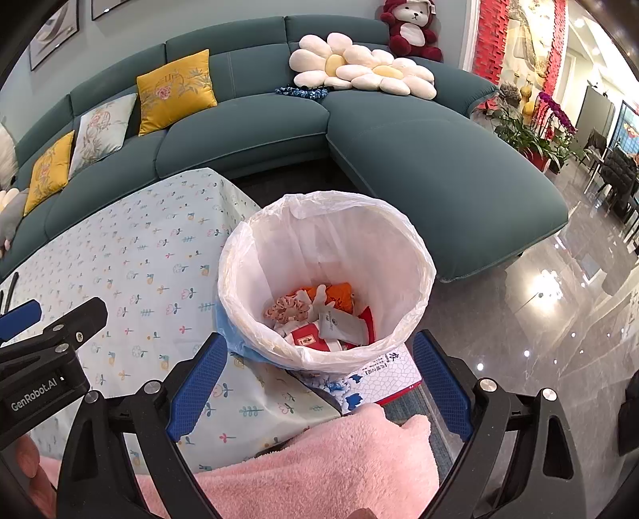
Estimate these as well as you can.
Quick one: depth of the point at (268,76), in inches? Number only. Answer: 40.4
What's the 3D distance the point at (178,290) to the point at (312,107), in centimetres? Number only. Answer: 89.8
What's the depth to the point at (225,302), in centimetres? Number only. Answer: 25.0
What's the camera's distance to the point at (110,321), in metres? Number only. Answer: 0.263
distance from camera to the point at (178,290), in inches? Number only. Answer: 11.7
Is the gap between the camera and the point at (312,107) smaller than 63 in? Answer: yes
